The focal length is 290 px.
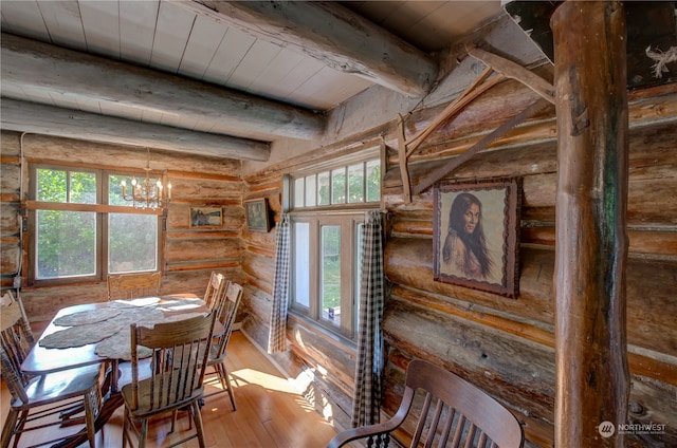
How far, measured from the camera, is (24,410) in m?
2.08

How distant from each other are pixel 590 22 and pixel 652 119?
62cm

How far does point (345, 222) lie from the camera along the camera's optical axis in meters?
2.82

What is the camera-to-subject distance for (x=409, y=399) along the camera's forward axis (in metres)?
1.44

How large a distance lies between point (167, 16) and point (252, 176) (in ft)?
10.4

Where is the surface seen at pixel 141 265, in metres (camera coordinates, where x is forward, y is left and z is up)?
(4.30, 2.95, -0.62)

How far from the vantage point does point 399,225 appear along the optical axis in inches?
86.9

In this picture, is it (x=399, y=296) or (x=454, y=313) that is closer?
(x=454, y=313)

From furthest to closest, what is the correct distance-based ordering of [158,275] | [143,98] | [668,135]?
[158,275], [143,98], [668,135]

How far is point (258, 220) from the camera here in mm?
4375

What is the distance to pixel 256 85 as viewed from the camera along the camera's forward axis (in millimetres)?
2342

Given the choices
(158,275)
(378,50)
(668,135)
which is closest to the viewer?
(668,135)

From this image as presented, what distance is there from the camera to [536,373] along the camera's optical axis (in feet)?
4.38

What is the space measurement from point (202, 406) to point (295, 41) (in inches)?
131

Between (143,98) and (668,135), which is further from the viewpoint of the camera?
(143,98)

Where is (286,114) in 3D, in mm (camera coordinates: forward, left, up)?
(2633, 479, 1001)

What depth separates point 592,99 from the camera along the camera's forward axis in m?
0.80

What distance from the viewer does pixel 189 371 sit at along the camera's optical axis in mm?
2129

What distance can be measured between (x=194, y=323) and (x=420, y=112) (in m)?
2.13

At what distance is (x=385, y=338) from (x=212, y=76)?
2407 millimetres

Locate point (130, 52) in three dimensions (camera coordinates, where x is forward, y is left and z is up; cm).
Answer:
(190, 137, 113)

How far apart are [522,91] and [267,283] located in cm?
377

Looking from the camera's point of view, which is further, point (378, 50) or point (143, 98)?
point (143, 98)
